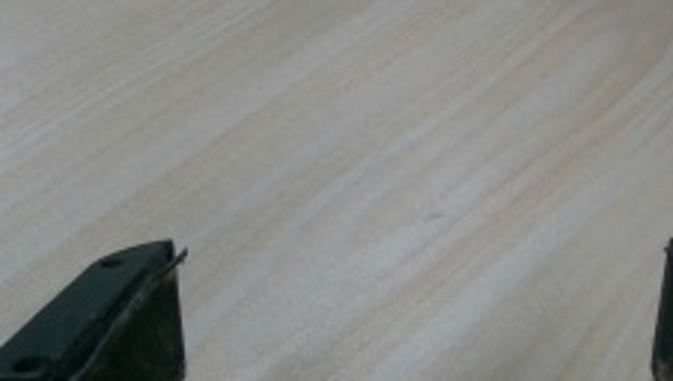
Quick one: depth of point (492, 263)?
approximately 13.9 centimetres
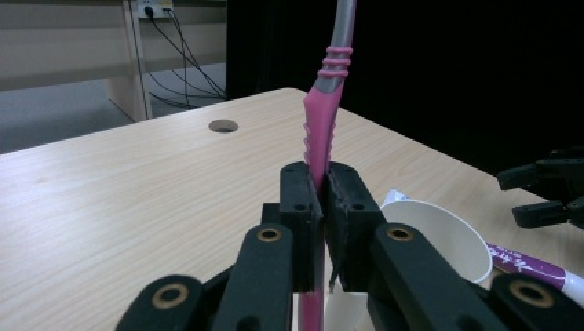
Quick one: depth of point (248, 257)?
approximately 6.3 centimetres
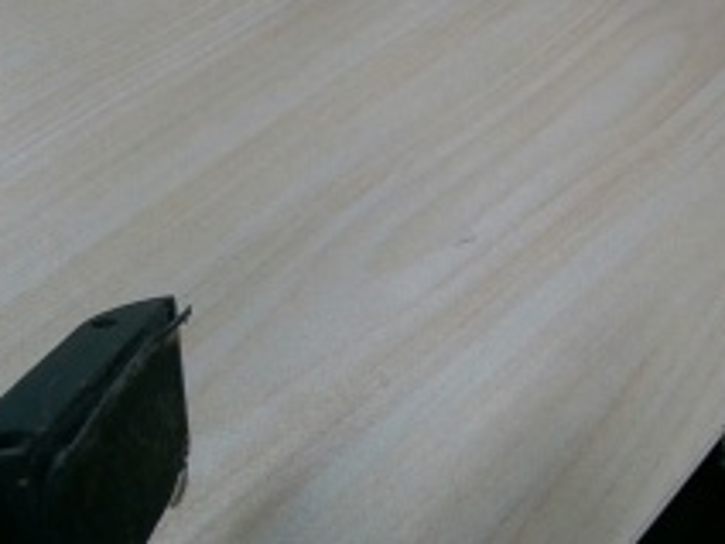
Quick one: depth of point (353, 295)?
approximately 14.3 centimetres
